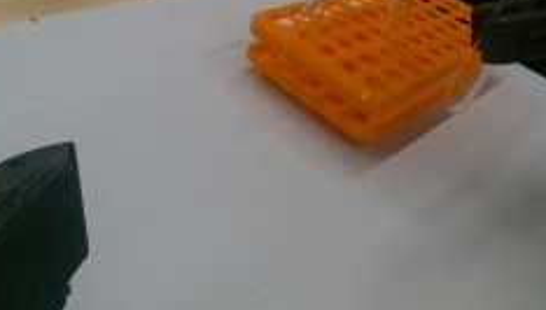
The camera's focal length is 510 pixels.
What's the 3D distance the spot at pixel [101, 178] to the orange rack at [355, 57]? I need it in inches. 7.5 inches
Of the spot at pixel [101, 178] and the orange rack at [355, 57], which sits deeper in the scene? the orange rack at [355, 57]
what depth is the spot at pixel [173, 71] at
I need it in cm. 37.6 centimetres
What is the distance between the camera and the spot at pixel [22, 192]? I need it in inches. 2.9 inches
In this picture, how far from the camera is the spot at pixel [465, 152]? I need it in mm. 385 millimetres
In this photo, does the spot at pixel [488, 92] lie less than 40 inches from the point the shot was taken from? yes
